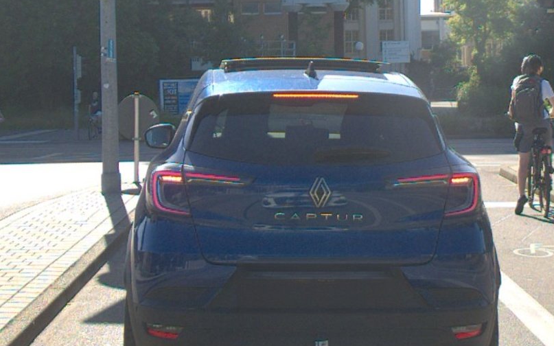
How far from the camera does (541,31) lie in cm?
3882

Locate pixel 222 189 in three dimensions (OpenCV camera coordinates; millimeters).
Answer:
(-237, 66, 4888)

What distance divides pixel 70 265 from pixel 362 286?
13.4 feet

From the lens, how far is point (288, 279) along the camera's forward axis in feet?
16.1

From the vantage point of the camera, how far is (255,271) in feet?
16.1

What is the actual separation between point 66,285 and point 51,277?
356 millimetres

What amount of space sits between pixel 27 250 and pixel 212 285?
15.8ft

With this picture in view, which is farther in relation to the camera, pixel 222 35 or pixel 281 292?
pixel 222 35

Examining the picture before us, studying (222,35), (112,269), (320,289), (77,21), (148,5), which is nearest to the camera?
(320,289)

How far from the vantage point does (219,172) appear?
196 inches

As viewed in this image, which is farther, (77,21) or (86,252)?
(77,21)

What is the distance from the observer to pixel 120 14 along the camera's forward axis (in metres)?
52.3

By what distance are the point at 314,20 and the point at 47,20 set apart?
21.7m

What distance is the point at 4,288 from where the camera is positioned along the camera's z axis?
24.9ft

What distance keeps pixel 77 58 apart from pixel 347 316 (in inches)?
1938

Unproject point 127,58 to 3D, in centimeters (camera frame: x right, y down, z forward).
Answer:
(-716, -521, 5296)

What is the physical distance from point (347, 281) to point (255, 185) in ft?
1.89

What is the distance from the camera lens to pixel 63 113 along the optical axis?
169 feet

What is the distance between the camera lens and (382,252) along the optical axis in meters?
4.92

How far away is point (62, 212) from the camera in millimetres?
11694

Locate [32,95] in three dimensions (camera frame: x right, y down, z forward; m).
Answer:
(-12.46, -3.81, 56.74)

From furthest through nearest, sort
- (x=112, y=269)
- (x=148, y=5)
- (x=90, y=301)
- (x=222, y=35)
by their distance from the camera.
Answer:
(x=148, y=5), (x=222, y=35), (x=112, y=269), (x=90, y=301)
